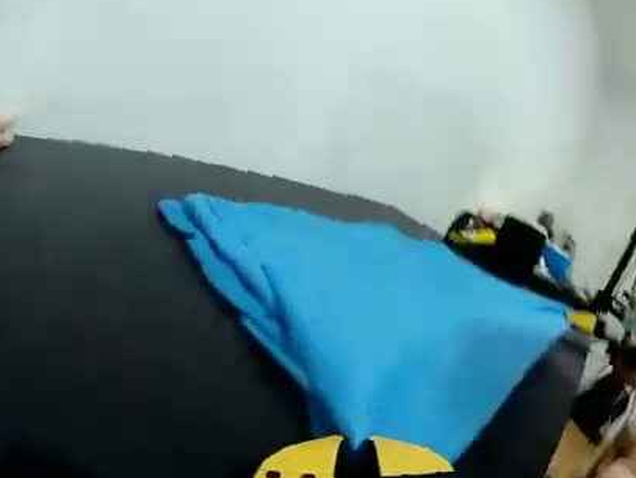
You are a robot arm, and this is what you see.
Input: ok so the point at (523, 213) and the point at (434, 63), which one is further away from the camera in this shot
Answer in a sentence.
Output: Checking the point at (523, 213) against the point at (434, 63), the farther from the camera turns out to be the point at (523, 213).
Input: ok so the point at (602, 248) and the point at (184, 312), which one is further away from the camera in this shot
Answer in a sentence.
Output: Checking the point at (602, 248) against the point at (184, 312), the farther from the camera turns out to be the point at (602, 248).
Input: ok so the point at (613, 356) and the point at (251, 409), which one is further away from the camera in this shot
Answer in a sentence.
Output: Checking the point at (613, 356) against the point at (251, 409), the farther from the camera turns out to be the point at (613, 356).
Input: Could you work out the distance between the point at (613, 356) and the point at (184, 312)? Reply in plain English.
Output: Straight-line distance, the point at (613, 356) to the point at (184, 312): 563 millimetres.
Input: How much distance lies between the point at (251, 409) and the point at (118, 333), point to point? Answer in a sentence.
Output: The point at (251, 409) and the point at (118, 333) sit about 70 millimetres from each other.
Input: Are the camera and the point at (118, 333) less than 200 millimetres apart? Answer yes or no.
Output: yes
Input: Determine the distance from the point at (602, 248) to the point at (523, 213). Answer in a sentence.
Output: Measured in 3D, the distance from the point at (602, 248) to the point at (523, 213) is 759 millimetres.
